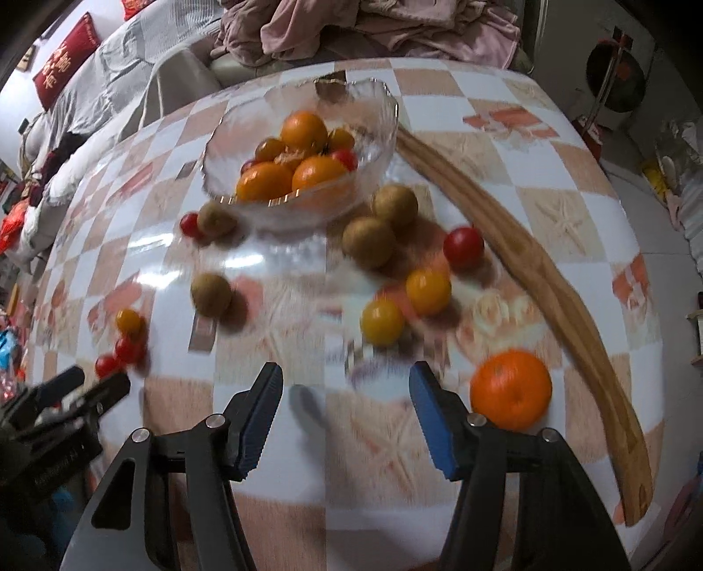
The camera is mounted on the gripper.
> If the long wooden strip and the kiwi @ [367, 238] swapped places, which way would the kiwi have to move across the image, left or right?
A. right
B. left
A. right
> Scanning the image from left to right, is the long wooden strip passed before the kiwi?
A. no
B. yes
A. no
